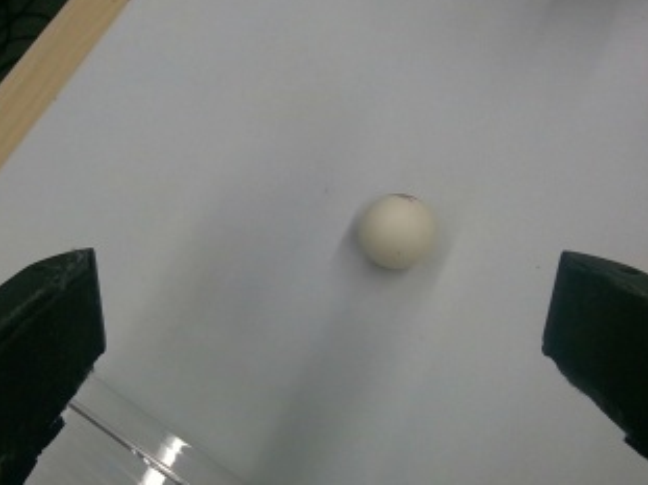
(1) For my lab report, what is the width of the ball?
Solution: about 4.1 centimetres
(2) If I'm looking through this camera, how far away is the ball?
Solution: about 22.9 centimetres
